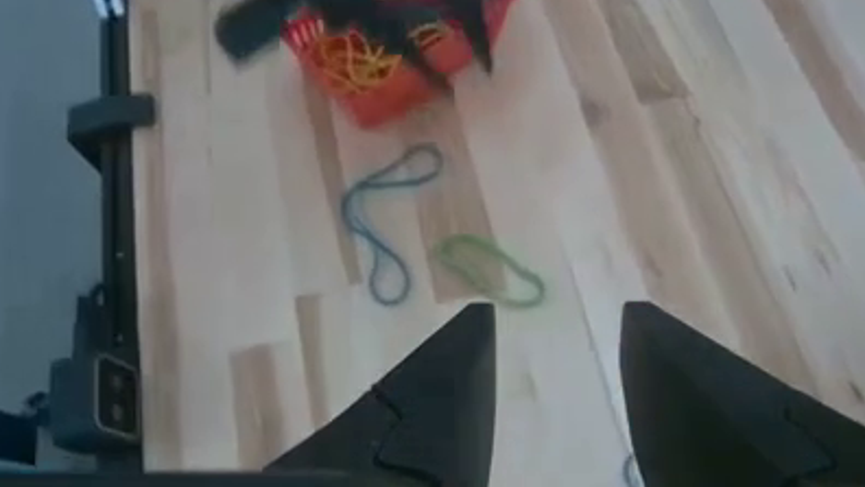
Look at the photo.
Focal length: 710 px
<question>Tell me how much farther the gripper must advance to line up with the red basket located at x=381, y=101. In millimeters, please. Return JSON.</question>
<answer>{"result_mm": 389}</answer>
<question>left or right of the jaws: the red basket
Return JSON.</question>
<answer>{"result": "left"}</answer>
